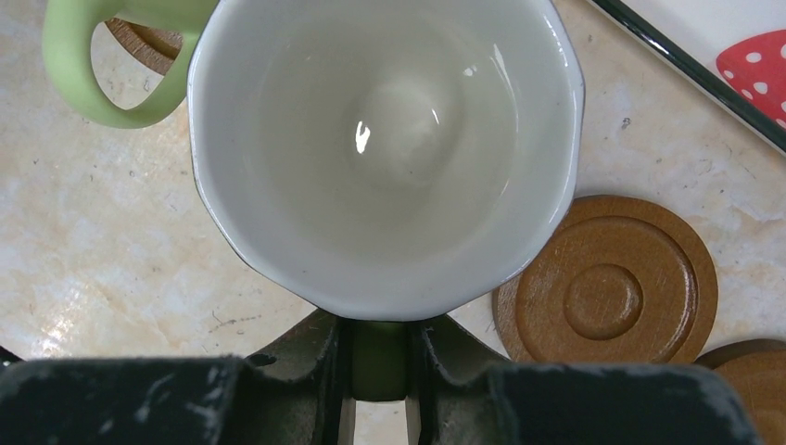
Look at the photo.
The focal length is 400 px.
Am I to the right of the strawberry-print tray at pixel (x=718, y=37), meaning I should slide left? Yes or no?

no

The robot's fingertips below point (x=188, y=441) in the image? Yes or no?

no

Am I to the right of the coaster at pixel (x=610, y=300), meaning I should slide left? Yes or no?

no

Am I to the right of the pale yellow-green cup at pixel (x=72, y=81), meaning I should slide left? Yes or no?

yes

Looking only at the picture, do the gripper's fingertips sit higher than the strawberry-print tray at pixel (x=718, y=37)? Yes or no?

no

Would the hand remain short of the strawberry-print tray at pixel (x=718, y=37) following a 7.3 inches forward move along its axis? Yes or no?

no

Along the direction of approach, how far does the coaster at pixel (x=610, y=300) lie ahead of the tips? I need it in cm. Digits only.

2.1

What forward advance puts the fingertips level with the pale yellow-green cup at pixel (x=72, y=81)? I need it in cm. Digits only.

2.2

